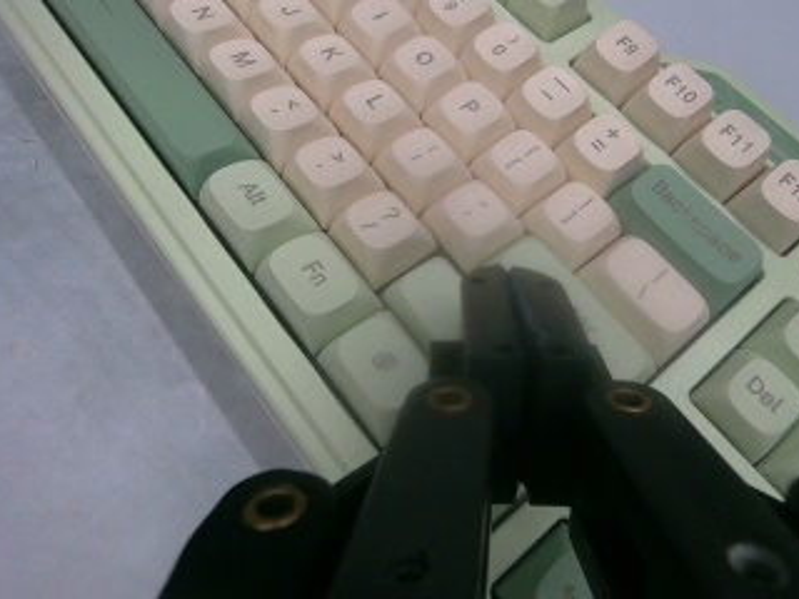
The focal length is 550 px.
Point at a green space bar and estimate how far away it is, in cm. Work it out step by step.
Location: (188, 128)
Edges: (121, 101), (178, 57)
Span in pixels = √((178 − 121)² + (101 − 57)²) = 72 px
Physical span ≈ 1.7 cm
Distance = focal length × physical span / span in pixels = 550 × 1.7 / 72 = 13.0 cm
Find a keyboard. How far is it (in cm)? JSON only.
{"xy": [353, 148], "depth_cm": 12.5}
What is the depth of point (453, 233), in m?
0.119
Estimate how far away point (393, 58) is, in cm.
13.8
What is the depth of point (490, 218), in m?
0.120
